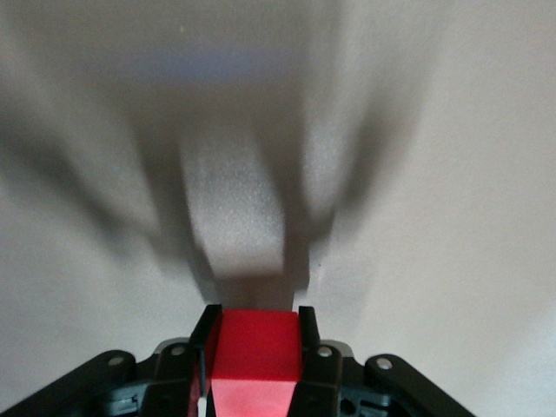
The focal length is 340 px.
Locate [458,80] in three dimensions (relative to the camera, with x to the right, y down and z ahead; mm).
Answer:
(57, -42, 107)

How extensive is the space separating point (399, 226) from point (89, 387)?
124mm

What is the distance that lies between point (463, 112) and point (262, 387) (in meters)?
0.127

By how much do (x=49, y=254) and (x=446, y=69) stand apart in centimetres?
16.7

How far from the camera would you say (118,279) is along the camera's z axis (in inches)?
6.02

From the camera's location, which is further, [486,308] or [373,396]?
[486,308]

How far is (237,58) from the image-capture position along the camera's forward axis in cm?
9.8

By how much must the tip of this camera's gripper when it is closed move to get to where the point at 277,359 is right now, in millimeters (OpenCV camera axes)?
(9, -1, -24)

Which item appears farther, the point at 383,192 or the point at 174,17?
the point at 383,192

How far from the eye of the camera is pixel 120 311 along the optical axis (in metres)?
0.167

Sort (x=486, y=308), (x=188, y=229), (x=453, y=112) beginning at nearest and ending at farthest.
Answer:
(x=453, y=112)
(x=188, y=229)
(x=486, y=308)

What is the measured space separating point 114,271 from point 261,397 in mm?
85

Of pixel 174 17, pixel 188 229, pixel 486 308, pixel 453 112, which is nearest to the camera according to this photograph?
pixel 174 17

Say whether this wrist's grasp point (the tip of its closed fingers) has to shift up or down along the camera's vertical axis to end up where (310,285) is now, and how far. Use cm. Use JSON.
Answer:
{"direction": "up", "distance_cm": 2.6}

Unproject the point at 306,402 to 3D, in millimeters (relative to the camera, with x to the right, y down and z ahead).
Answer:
(7, 49, 85)

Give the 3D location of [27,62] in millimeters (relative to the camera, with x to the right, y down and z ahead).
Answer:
(-74, -44, 97)

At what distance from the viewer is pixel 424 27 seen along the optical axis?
0.097m

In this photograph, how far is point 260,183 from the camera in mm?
127

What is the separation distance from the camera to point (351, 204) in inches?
5.34

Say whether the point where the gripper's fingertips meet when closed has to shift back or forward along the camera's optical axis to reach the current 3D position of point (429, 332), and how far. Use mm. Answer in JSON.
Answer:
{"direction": "forward", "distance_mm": 35}

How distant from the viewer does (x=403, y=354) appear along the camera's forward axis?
21.5 centimetres

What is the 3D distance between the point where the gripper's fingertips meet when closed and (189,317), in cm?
3.9

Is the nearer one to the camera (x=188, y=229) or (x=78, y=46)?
(x=78, y=46)

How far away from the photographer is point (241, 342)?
148mm

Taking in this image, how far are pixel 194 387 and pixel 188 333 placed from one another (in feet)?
0.294

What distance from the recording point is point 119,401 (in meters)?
0.104

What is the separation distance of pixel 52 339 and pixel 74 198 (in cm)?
10.0
